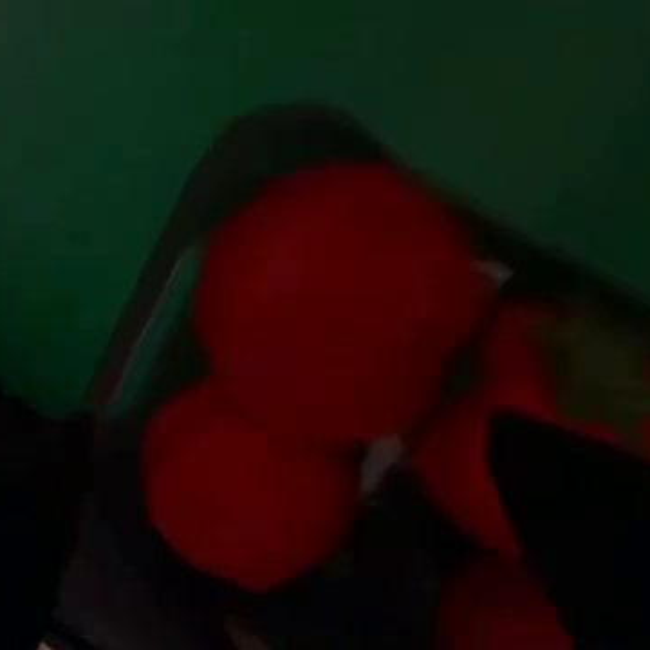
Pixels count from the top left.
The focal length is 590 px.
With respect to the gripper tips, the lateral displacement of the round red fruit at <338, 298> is 0.5 in right.
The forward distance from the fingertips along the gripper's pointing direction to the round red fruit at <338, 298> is 1.5 in.
